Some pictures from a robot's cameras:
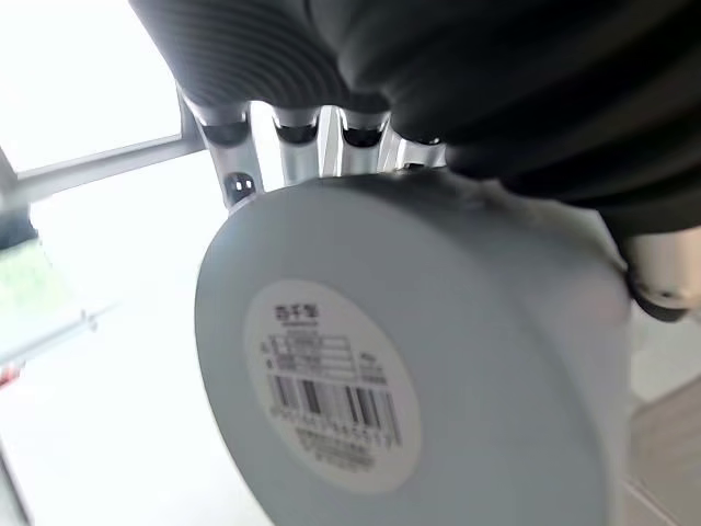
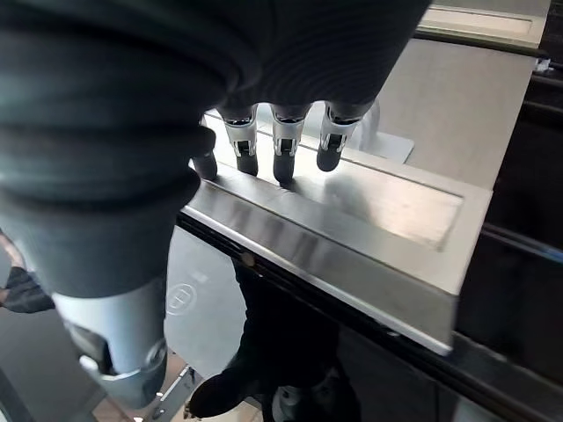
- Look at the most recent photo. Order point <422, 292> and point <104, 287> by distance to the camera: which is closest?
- Going with point <104, 287>.
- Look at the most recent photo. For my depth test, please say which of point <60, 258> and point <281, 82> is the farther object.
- I'd go with point <281, 82>.
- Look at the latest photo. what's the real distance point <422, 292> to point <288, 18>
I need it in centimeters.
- My estimate is 11.5 centimetres.
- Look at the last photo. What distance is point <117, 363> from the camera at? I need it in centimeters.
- It's roughly 8.0 centimetres from the lens.
